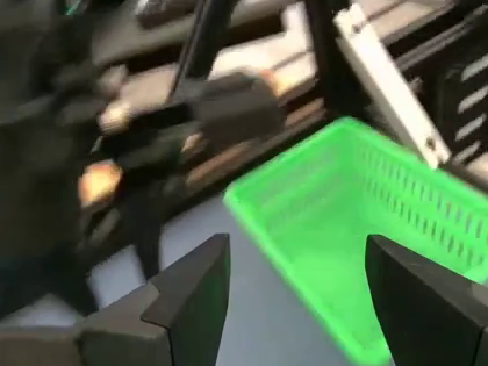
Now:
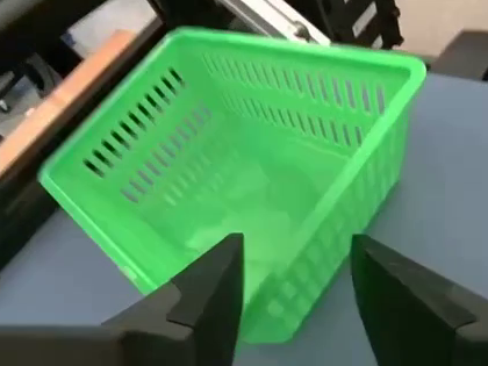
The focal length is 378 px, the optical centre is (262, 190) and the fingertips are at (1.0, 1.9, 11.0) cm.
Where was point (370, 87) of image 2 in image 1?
[484, 226]
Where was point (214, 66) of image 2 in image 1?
[362, 156]
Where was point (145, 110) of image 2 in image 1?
[305, 169]
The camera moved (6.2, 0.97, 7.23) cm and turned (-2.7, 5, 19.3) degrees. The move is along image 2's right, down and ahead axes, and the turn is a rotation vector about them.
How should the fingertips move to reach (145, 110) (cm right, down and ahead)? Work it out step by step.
In image 1: (305, 169)
Lens distortion: small
Without the rotation = (305, 169) rotated by (2.7, -5, -19.3) degrees = (260, 144)
Parallax in x = 260 - 145 = 115 px
Pixels from centre = 260 - 262 = -2 px
Depth = (focal length * move right - pixels from centre * move ahead) / parallax = (378 * 6.2 - (-2) * 7.23) / 115 = (2343.6 - (-14.46)) / 115 = 2358.06 / 115 = 20.5 cm
Right of the camera = (x - centre x) * depth / focal length = (145 - 262) * 20.5 / 378 = -6.3 cm
Down from the camera = (y - centre y) * depth / focal length = (110 - 190) * 20.5 / 378 = -4.3 cm
From the fingertips = (right, down, depth) - fingertips = (-6.3, -4.3, 20.5) - (1.0, 1.9, 11.0) = (-7.3, -6.2, 9.5) cm
Between the fingers? no
